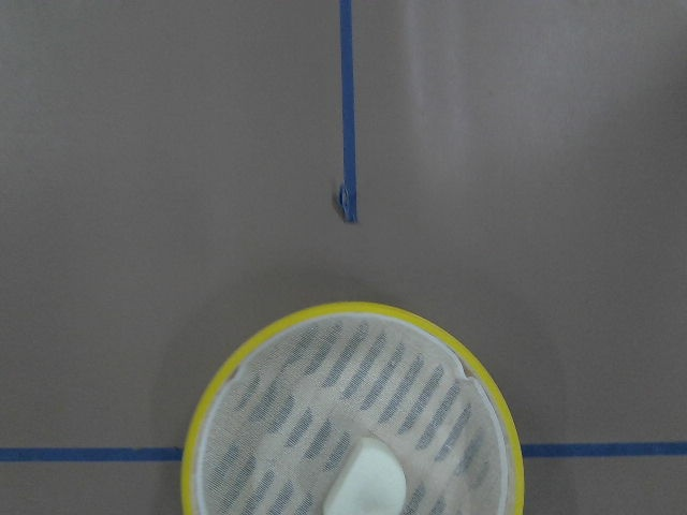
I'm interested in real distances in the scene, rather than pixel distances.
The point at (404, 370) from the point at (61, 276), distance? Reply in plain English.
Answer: The point at (404, 370) and the point at (61, 276) are 27.8 centimeters apart.
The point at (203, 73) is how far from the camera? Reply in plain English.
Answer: The distance from the camera to the point at (203, 73) is 42.4 centimeters.
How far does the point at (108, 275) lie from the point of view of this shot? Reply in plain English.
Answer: The camera sees the point at (108, 275) at a depth of 39.6 centimeters.
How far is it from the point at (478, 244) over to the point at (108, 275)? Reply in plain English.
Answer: The estimated distance from the point at (108, 275) to the point at (478, 244) is 29.6 centimeters.
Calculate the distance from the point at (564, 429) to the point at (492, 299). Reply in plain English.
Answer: The actual distance between the point at (564, 429) and the point at (492, 299) is close to 11.1 centimeters.
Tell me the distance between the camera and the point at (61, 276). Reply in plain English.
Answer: The point at (61, 276) is at a depth of 39.6 centimeters.
